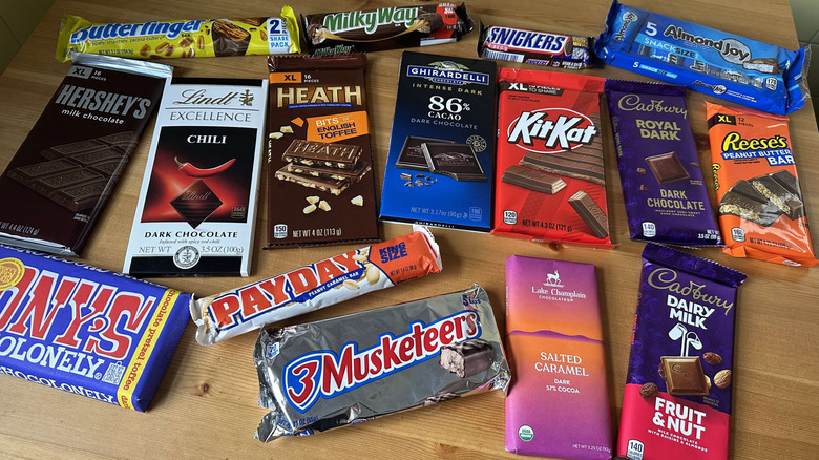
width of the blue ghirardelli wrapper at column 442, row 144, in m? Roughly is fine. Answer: 0.08 m
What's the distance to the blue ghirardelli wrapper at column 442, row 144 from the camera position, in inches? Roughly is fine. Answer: 18 in
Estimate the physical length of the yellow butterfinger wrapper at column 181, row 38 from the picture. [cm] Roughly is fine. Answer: 20 cm
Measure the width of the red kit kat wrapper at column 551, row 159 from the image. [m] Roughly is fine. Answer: 0.08 m
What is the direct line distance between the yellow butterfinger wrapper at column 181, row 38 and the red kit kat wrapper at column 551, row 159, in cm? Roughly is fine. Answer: 33 cm
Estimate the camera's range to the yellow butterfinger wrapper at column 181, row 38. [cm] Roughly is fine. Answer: 50 cm
